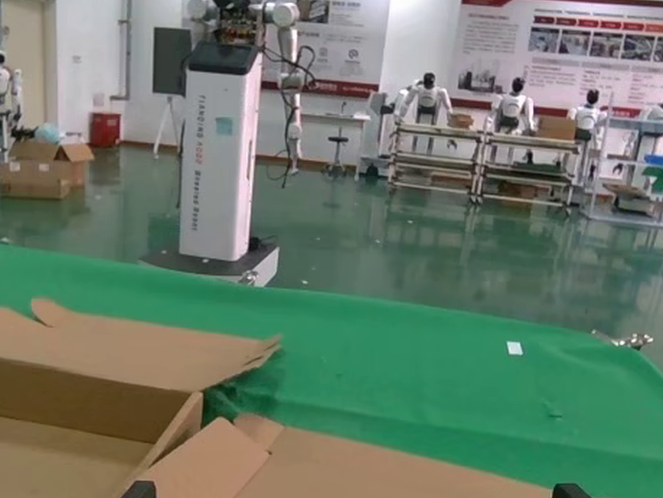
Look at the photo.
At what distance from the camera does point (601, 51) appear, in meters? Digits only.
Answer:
6.259
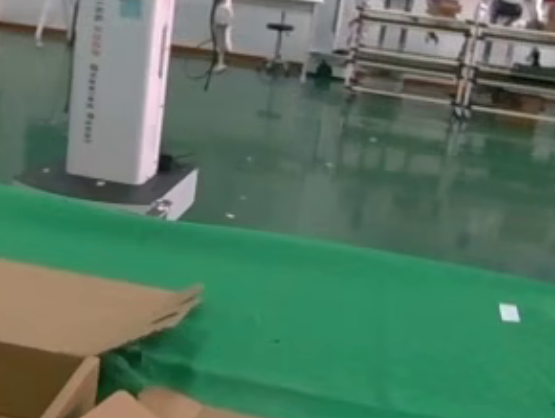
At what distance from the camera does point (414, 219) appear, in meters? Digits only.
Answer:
3.575
